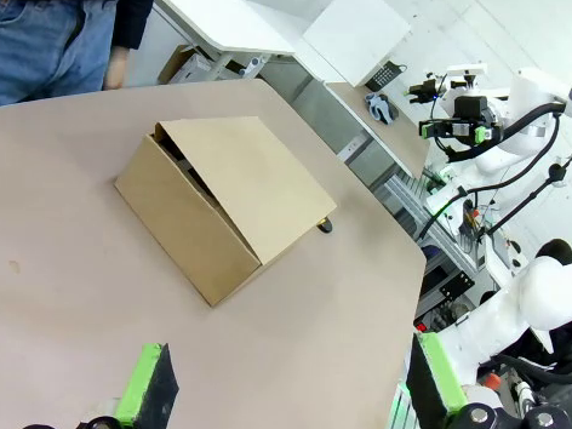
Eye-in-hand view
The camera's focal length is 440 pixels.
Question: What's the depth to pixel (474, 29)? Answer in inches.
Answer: 111.9

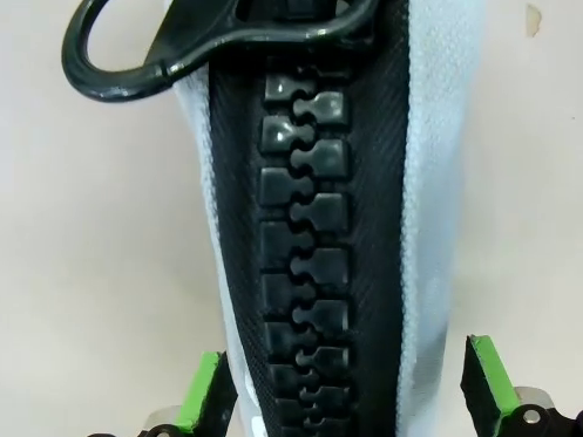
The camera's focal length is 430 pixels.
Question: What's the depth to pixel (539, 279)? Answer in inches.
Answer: 6.7

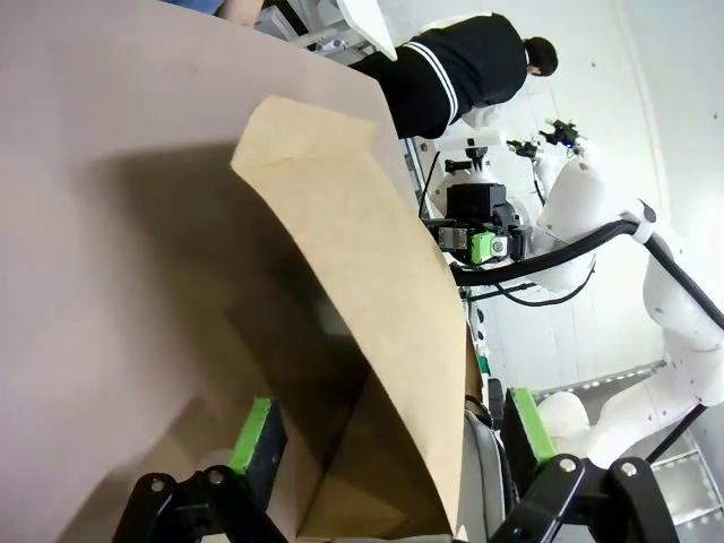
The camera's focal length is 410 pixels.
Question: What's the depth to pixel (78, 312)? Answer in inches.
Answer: 4.4

